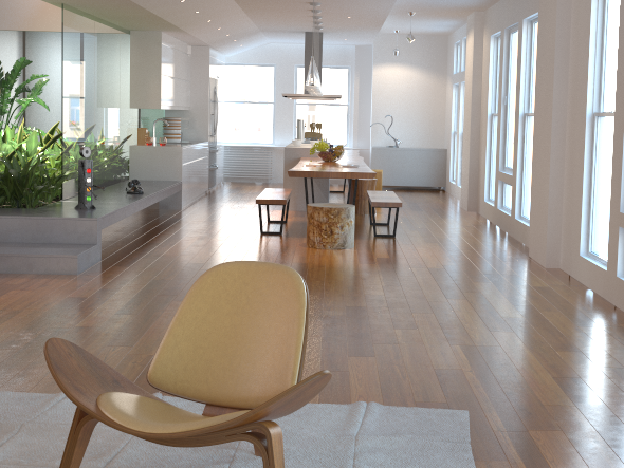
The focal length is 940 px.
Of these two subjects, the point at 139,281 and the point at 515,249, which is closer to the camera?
the point at 139,281

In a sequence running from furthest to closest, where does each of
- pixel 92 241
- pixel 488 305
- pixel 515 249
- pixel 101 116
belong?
1. pixel 101 116
2. pixel 515 249
3. pixel 92 241
4. pixel 488 305

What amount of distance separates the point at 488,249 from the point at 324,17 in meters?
4.47

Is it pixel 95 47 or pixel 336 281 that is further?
pixel 95 47

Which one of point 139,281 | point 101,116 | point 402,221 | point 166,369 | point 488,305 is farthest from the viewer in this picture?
point 402,221

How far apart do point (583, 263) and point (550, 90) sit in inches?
63.3

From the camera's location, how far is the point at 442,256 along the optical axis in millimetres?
8594

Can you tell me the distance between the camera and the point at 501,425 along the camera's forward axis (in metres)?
3.91

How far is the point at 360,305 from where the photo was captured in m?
6.29

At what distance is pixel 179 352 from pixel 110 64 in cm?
824

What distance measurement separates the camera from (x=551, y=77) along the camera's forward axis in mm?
7895

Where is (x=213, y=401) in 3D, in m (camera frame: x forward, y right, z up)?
(3.21, -0.33, -0.56)

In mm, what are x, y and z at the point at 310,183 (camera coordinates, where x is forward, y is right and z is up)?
(12287, -18, 667)

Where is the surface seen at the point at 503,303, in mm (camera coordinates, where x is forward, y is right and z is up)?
(6446, 1325, -481)

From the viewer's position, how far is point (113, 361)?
4801mm

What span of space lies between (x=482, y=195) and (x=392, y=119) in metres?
4.33

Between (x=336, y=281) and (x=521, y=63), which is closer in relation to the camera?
(x=336, y=281)

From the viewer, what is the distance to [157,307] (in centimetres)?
611

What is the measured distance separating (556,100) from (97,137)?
5.17 metres

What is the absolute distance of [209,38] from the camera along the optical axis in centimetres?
1329

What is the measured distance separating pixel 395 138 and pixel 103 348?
11.7 m

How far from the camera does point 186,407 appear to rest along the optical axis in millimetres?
4083

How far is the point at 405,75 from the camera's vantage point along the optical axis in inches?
643
